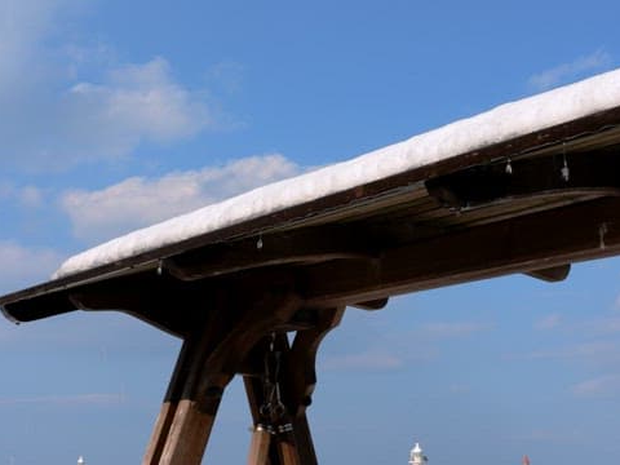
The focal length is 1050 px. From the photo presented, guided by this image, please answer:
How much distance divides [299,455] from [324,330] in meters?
0.77

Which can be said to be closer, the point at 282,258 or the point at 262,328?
the point at 282,258

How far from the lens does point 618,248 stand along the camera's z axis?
163 inches

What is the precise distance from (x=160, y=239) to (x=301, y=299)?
1281 millimetres

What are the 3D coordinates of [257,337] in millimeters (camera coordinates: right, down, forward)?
(-289, 581, 5798)

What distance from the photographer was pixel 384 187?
10.9 feet

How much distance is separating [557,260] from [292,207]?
4.19 feet

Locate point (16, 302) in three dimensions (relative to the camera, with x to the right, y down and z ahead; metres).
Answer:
(-1.60, 0.38, 5.75)

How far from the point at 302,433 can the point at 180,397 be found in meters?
0.87

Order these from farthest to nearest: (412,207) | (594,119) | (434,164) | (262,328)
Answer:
1. (262,328)
2. (412,207)
3. (434,164)
4. (594,119)

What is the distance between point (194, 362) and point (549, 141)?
355 cm

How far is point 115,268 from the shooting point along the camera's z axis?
4854 millimetres

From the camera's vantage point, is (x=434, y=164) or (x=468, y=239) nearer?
(x=434, y=164)

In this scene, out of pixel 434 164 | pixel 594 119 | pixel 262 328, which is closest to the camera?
pixel 594 119

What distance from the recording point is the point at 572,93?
111 inches

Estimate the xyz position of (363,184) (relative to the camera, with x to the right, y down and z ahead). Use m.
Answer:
(0.17, -0.16, 3.42)

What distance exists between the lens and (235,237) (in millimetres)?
4188

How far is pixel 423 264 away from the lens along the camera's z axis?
5004mm

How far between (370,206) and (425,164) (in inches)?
43.9

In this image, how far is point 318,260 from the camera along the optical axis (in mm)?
4949

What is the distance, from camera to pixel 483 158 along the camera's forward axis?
2.98 metres

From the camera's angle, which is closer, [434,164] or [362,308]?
[434,164]

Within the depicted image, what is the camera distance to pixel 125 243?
16.6 feet
